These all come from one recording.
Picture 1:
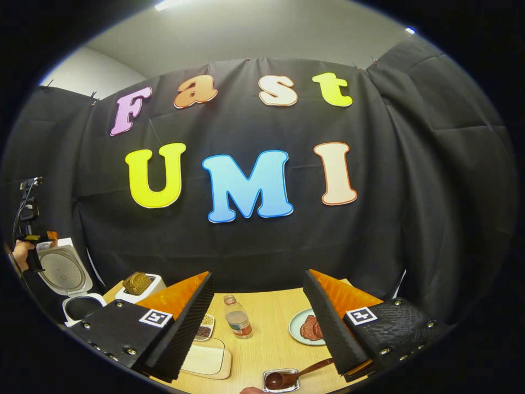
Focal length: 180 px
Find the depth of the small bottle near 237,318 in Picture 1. approx. 358 millimeters
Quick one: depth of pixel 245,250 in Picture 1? approx. 730 millimeters
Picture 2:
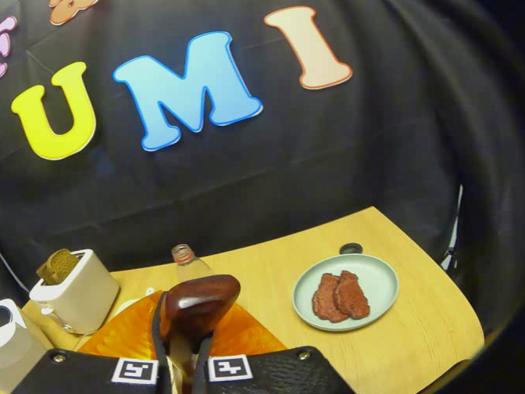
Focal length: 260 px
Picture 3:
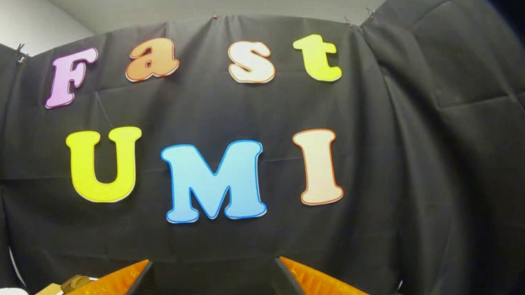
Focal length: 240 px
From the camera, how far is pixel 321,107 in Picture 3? approx. 919 millimeters
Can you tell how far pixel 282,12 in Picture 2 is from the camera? approx. 558 millimeters
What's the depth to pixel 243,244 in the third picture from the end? approx. 729 millimeters
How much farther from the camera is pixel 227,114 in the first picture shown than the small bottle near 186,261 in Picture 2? 341 millimeters
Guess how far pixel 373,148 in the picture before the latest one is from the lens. approx. 730 millimeters
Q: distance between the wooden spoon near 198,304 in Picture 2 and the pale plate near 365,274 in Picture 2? approx. 474 millimeters
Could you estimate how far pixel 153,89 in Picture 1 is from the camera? approx. 674 millimeters
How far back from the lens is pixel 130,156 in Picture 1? approx. 680 millimeters
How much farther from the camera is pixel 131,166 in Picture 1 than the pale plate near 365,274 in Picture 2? 216 millimeters
